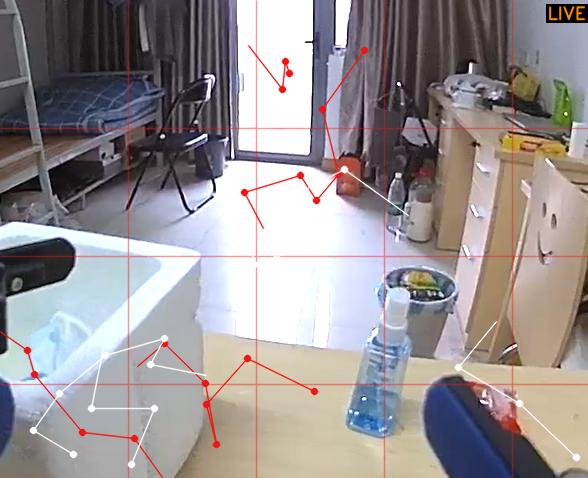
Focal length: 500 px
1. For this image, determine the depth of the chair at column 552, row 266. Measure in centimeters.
The estimated depth of the chair at column 552, row 266 from the camera is 86 centimeters.
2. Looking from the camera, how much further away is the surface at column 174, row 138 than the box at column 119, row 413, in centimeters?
With the box at column 119, row 413 set to zero depth, the surface at column 174, row 138 sits at 263 centimeters.
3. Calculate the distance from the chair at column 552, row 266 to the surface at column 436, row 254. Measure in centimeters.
The distance of the chair at column 552, row 266 from the surface at column 436, row 254 is about 166 centimeters.
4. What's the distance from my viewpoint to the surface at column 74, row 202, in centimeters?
The z-distance from the camera to the surface at column 74, row 202 is 278 centimeters.
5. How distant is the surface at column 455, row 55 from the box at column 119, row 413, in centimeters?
Straight-line distance, the box at column 119, row 413 to the surface at column 455, row 55: 351 centimeters.
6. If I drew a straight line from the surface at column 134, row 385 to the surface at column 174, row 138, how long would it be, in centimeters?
The surface at column 134, row 385 and the surface at column 174, row 138 sit about 277 centimeters from each other.
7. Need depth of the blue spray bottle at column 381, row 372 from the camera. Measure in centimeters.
The blue spray bottle at column 381, row 372 sits 38 centimeters from the camera.
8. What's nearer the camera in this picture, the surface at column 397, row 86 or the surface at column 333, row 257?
Depth-wise, of the surface at column 397, row 86 and the surface at column 333, row 257, the nearer is the surface at column 333, row 257.
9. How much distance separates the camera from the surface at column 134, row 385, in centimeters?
From the viewpoint of this photo, the surface at column 134, row 385 is 24 centimeters away.
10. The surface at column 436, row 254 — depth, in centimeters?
The picture puts the surface at column 436, row 254 at a depth of 250 centimeters.
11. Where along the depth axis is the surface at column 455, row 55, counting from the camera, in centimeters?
From where the picture was taken, the surface at column 455, row 55 is about 321 centimeters away.
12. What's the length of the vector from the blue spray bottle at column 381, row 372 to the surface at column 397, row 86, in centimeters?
The blue spray bottle at column 381, row 372 and the surface at column 397, row 86 are 299 centimeters apart.
